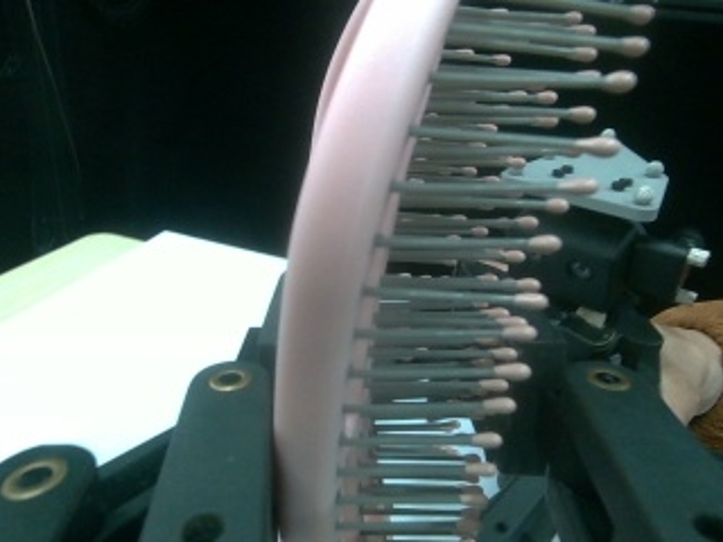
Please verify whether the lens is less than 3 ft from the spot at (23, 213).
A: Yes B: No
B

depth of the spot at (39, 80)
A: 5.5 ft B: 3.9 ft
B

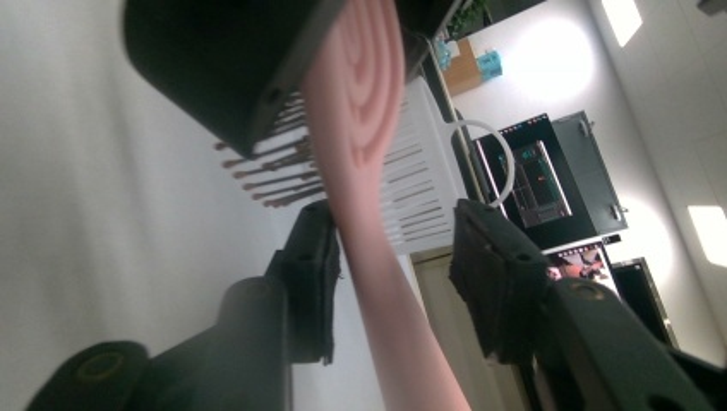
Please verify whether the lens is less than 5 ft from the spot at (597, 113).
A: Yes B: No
B

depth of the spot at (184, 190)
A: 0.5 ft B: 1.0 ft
A

